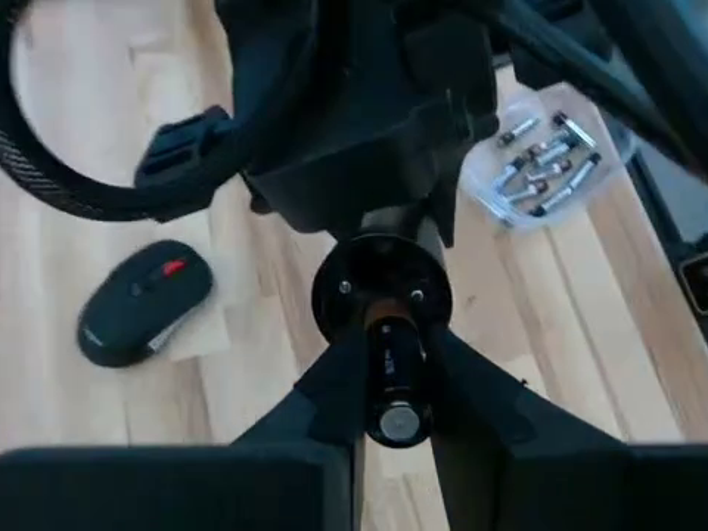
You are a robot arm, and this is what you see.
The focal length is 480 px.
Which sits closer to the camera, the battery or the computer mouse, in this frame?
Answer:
the battery
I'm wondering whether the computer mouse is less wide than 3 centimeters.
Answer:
no
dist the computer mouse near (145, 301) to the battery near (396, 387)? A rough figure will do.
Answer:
30 centimeters
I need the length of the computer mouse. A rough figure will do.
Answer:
11 centimeters
